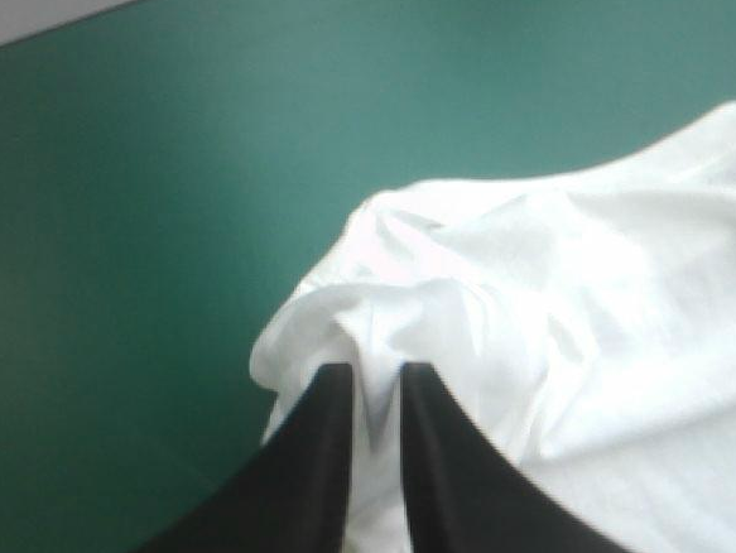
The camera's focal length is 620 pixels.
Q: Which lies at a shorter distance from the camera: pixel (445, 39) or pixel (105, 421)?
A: It's pixel (105, 421).
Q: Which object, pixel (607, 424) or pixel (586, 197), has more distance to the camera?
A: The farther one is pixel (586, 197).
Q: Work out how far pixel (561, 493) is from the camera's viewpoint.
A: 0.233 meters from the camera.
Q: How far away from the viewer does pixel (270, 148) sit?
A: Close to 0.308 meters.
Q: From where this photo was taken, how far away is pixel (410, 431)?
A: Estimated at 0.100 meters.
